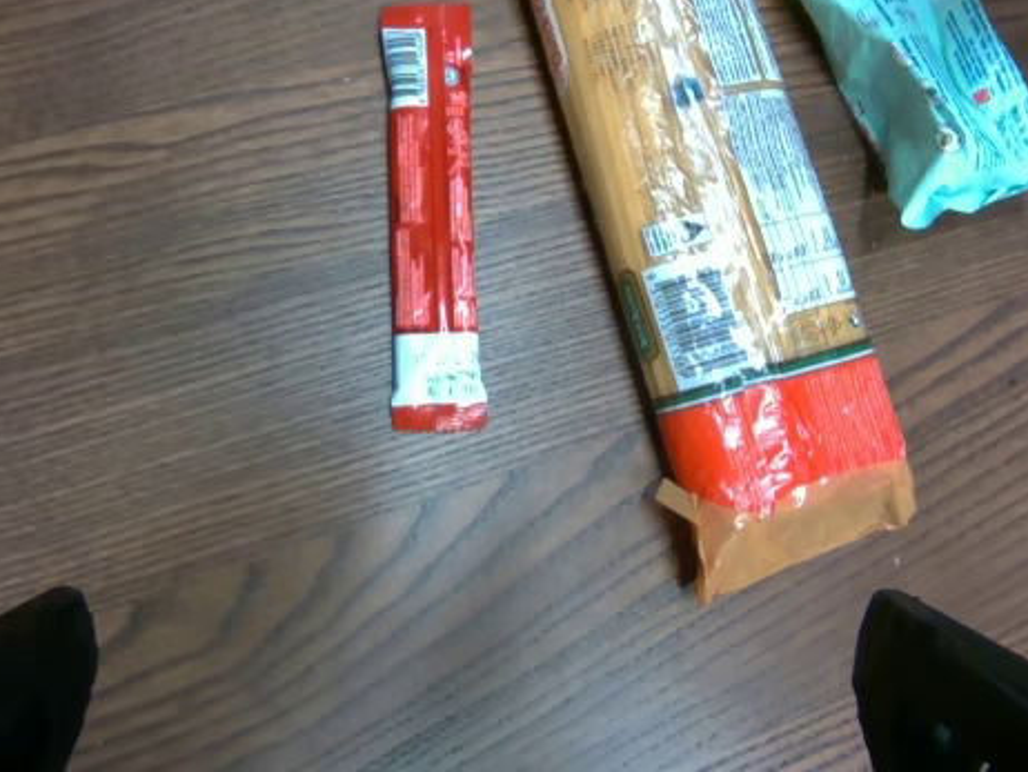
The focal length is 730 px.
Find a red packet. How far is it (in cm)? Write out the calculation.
Location: (441, 397)
Endpoints: (393, 219), (471, 216)
Span in pixels = √((471 − 393)² + (219 − 216)²) = 78 px
True span ≈ 2.8 cm
Distance = focal length × true span / span in pixels = 730 × 2.8 / 78 = 26.2 cm
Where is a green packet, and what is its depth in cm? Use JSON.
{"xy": [924, 67], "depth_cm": 26.8}
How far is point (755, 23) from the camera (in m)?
0.259
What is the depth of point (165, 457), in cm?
24.1
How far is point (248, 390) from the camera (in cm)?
24.7
